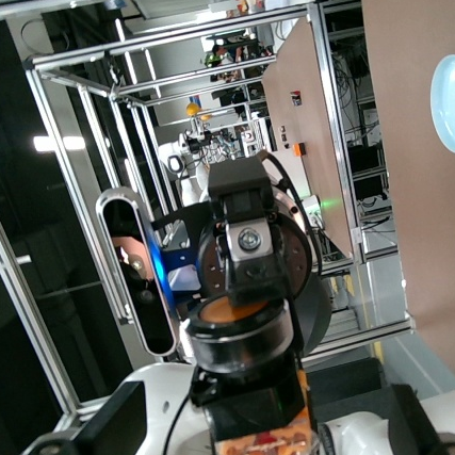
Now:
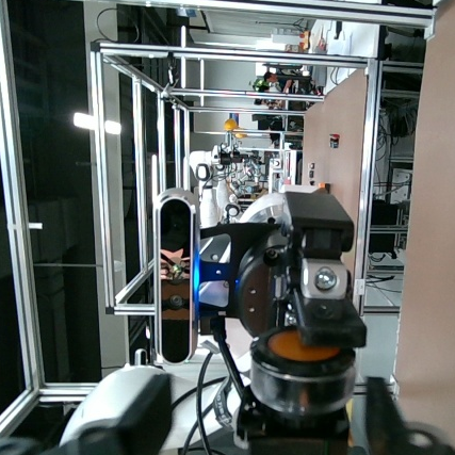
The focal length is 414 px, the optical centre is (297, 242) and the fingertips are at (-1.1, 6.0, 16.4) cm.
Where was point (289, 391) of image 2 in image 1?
[228, 352]
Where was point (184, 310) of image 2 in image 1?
[158, 303]
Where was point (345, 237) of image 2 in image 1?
[264, 194]
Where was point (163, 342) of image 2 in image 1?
[146, 338]
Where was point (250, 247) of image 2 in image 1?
[204, 226]
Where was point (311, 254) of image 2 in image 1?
[234, 218]
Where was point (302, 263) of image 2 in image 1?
[226, 230]
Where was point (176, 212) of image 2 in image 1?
[120, 212]
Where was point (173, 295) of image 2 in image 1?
[142, 291]
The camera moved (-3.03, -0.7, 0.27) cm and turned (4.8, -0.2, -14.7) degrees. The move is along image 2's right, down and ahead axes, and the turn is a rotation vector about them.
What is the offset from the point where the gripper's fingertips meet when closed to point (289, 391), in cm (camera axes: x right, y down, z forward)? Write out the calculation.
In image 1: (228, 352)
Lens distortion: small
Corrected for the turn = (228, 352) rotated by (-4.8, 0.2, 14.7) degrees = (197, 368)
Shift in x = 197 - 289 = -92 px
Pixels from centre = 197 - 297 = -100 px
Depth = (focal length * move right - pixels from centre * move ahead) / shift = (414 * (-3.03) - (-100) * 0.27) / (-92) = (-1254.42 - (-27)) / (-92) = -1227.42 / (-92) = 13.3 cm
Right of the camera = (x - centre x) * depth / focal length = (289 - 297) * 13.3 / 414 = -0.3 cm
Down from the camera = (y - centre y) * depth / focal length = (391 - 242) * 13.3 / 414 = 4.8 cm
From the fingertips = (right, down, depth) - fingertips = (-0.3, 4.8, 13.3) - (-1.1, 6.0, 16.4) = (0.8, -1.2, -3.1) cm
Between the fingers? maybe
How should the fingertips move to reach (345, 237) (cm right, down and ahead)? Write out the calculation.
In image 1: (264, 194)
Lens distortion: small
Corrected for the turn = (264, 194) rotated by (-4.8, 0.2, 14.7) degrees = (274, 222)
Shift in x = 274 - 345 = -71 px
Pixels from centre = 274 - 297 = -23 px
Depth = (focal length * move right - pixels from centre * move ahead) / shift = (414 * (-3.03) - (-23) * 0.27) / (-71) = (-1254.42 - (-6.21)) / (-71) = -1248.21 / (-71) = 17.6 cm
Right of the camera = (x - centre x) * depth / focal length = (345 - 297) * 17.6 / 414 = 2.0 cm
Down from the camera = (y - centre y) * depth / focal length = (237 - 242) * 17.6 / 414 = -0.2 cm
From the fingertips = (right, down, depth) - fingertips = (2.0, -0.2, 17.6) - (-1.1, 6.0, 16.4) = (3.1, -6.2, 1.2) cm
Between the fingers? no
